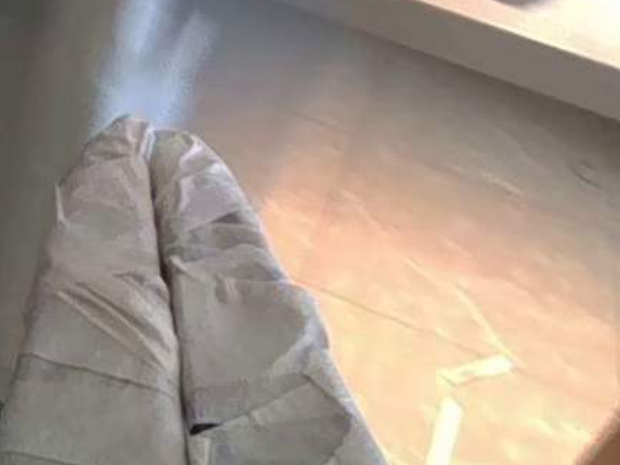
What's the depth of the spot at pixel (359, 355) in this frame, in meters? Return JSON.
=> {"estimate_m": 1.70}
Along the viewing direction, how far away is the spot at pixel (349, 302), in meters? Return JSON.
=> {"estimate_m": 1.81}
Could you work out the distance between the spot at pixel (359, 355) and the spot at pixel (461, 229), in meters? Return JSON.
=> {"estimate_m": 0.50}
